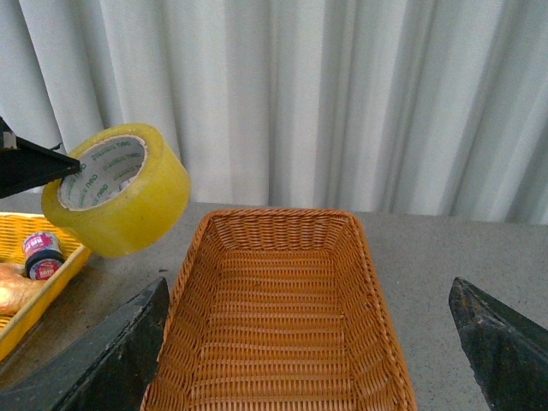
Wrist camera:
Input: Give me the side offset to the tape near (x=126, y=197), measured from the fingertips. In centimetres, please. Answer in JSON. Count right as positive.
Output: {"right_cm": -11.5}
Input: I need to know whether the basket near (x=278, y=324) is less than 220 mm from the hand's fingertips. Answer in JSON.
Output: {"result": false}
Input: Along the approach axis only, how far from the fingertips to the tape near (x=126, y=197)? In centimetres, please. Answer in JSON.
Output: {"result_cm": 13.9}
